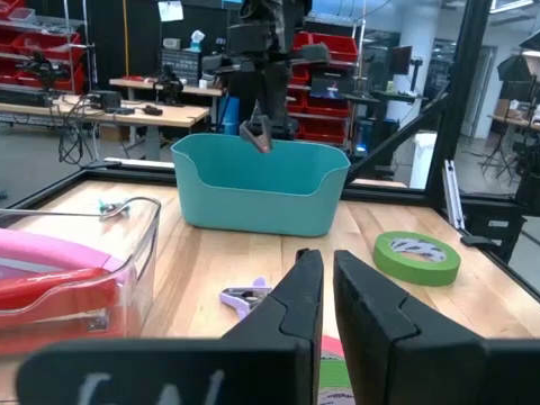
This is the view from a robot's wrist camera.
Is the point at (x=153, y=290) or is the point at (x=161, y=233) the farther one from the camera? Answer: the point at (x=161, y=233)
How far do you reckon the point at (x=182, y=204) is from the point at (x=422, y=142)? Answer: 556 mm
What's the distance from my viewpoint to the point at (x=422, y=142)? Answer: 810 mm
